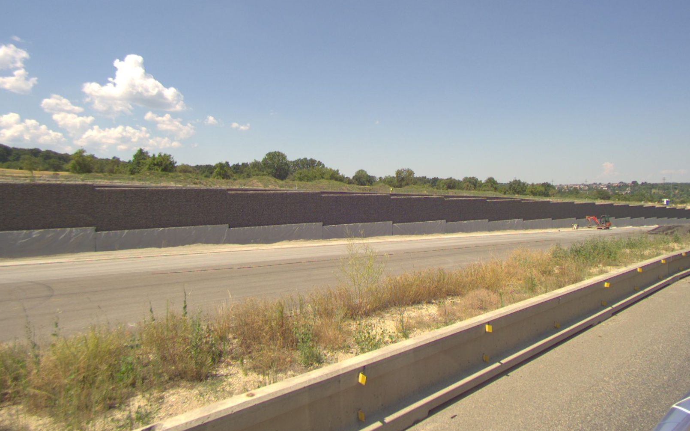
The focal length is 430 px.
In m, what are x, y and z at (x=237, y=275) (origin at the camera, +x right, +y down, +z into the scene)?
(-4.85, 2.63, 19.41)

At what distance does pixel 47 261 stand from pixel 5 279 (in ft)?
20.4

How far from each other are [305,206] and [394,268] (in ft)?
68.5

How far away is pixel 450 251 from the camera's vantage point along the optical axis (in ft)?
102

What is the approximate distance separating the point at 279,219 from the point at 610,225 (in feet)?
207

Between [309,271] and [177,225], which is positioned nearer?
[309,271]

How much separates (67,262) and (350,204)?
27011 mm

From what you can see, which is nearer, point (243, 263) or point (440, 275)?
point (440, 275)

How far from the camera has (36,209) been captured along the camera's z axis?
28.3 metres

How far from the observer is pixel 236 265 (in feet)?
75.7

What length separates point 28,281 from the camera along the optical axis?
17.9 metres

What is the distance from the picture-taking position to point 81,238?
29704 millimetres

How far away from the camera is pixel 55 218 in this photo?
28.9 meters

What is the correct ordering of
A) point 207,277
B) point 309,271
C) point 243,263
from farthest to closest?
1. point 243,263
2. point 309,271
3. point 207,277

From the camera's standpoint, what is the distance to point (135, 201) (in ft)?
105

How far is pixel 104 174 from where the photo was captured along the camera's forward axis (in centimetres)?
7809

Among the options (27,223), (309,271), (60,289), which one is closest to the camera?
(60,289)

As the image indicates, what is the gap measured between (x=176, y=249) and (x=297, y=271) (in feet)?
45.2

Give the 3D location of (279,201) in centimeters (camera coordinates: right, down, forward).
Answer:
(-610, -124, 3987)

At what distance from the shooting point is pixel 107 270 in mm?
20913

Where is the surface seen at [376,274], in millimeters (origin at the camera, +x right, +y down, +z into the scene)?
(1483, 2646, 20048)

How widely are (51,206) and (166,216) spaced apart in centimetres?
749

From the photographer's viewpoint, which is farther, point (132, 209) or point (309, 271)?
point (132, 209)
